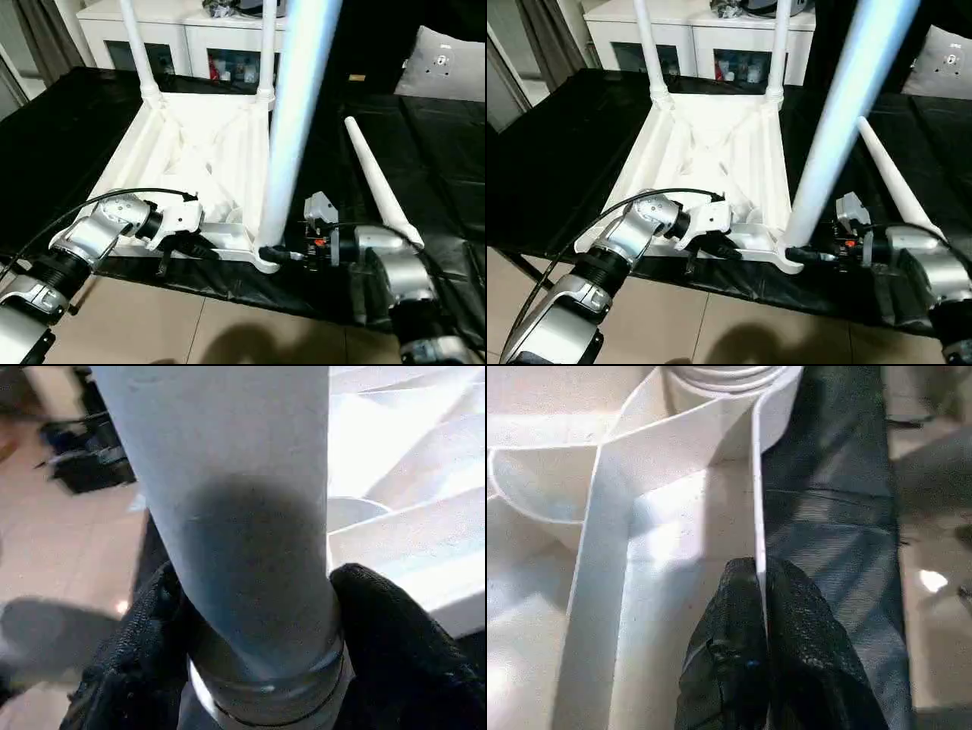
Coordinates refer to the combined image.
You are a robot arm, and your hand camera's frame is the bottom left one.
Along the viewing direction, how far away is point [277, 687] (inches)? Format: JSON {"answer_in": 3.3}
